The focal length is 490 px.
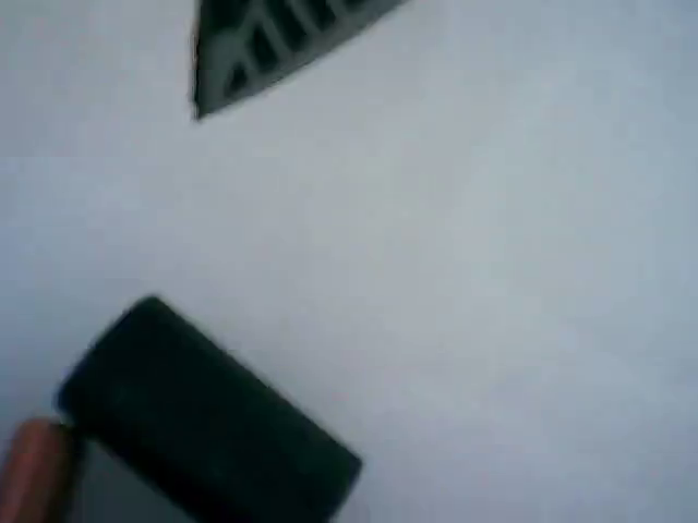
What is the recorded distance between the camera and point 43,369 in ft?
0.681

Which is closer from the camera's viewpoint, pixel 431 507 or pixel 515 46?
pixel 515 46

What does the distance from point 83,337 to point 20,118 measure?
0.086 metres

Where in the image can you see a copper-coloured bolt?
(33, 472)

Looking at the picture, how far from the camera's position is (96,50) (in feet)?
0.542

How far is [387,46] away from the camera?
0.523 ft

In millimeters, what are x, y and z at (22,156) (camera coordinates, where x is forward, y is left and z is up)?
(178, 115, 35)

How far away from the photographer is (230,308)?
193mm

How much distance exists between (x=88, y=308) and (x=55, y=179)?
0.170 ft

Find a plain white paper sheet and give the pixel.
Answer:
(502, 283)

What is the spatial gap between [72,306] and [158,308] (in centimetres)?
3.5

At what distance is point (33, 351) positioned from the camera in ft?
0.672

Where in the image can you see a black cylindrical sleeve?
(208,418)

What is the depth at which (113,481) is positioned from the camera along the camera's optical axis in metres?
0.224

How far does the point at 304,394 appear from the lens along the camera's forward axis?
0.204 m

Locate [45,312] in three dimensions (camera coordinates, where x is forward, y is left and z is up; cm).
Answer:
(19.8, 11.9, -2.3)

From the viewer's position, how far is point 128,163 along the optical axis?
6.97 inches

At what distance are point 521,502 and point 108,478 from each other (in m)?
0.183
